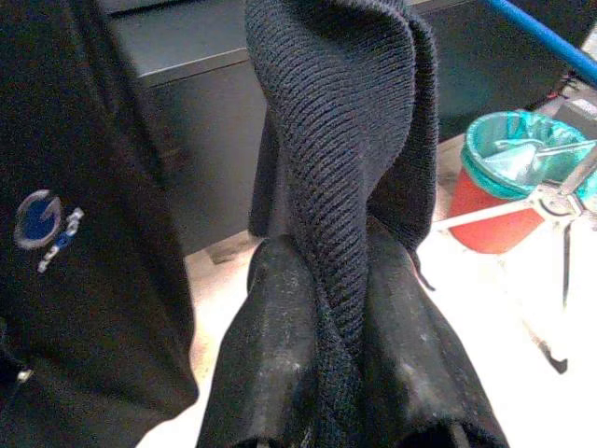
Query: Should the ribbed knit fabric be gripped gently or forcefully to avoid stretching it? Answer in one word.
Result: Gently
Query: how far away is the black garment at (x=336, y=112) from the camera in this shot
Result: 0.069 m
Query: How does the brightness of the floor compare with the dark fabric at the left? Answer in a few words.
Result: The floor is much brighter
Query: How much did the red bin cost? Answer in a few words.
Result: Can't tell from the photo
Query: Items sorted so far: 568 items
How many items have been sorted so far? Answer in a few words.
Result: 568 items
